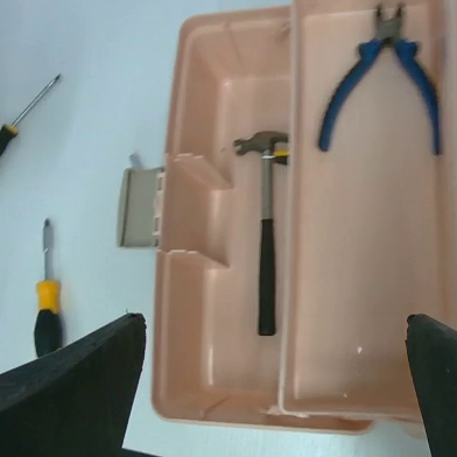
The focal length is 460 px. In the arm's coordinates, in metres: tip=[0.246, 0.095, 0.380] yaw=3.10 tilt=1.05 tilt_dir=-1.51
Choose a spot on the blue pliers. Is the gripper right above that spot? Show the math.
Blue pliers: pixel (406, 54)
Spot straight below the gripper: (332, 336)
Offset right in the picture: about 0.071 m
Offset up in the picture: about 0.244 m
Picture right, in the arm's axes = (cos(yaw), sin(yaw)) = (cos(3.10), sin(3.10)) = (-0.999, 0.042)
Picture up, in the arm's axes = (-sin(yaw), cos(yaw)) = (-0.042, -0.999)
Move = offset right * picture right + offset up * picture up = 0.071 * (-0.999, 0.042) + 0.244 * (-0.042, -0.999) = (-0.081, -0.241) m
Goal = tip + move = (0.246, 0.095) + (-0.081, -0.241) = (0.165, -0.146) m
Distance to move = sqrt((-0.081)^2 + (-0.241)^2) = 0.254 m
Lined up (within 0.02 m)? 0.254 >= 0.02, so no
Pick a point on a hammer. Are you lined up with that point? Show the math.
Hammer: pixel (267, 231)
Spot straight below the gripper: (332, 336)
Offset right in the picture: about -0.081 m
Offset up in the picture: about 0.123 m
Picture right, in the arm's axes = (cos(yaw), sin(yaw)) = (cos(3.10), sin(3.10)) = (-0.999, 0.042)
Picture up, in the arm's axes = (-sin(yaw), cos(yaw)) = (-0.042, -0.999)
Move = offset right * picture right + offset up * picture up = -0.081 * (-0.999, 0.042) + 0.123 * (-0.042, -0.999) = (0.076, -0.126) m
Goal = tip + move = (0.246, 0.095) + (0.076, -0.126) = (0.322, -0.031) m
Distance to move = sqrt(0.076^2 + (-0.126)^2) = 0.147 m
Lined up (within 0.02 m)? 0.147 >= 0.02, so no
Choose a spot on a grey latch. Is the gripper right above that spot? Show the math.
Grey latch: pixel (142, 209)
Spot straight below the gripper: (332, 336)
Offset right in the picture: about -0.198 m
Offset up in the picture: about 0.134 m
Picture right, in the arm's axes = (cos(yaw), sin(yaw)) = (cos(3.10), sin(3.10)) = (-0.999, 0.042)
Picture up, in the arm's axes = (-sin(yaw), cos(yaw)) = (-0.042, -0.999)
Move = offset right * picture right + offset up * picture up = -0.198 * (-0.999, 0.042) + 0.134 * (-0.042, -0.999) = (0.192, -0.142) m
Goal = tip + move = (0.246, 0.095) + (0.192, -0.142) = (0.438, -0.047) m
Distance to move = sqrt(0.192^2 + (-0.142)^2) = 0.239 m
Lined up (within 0.02 m)? 0.239 >= 0.02, so no
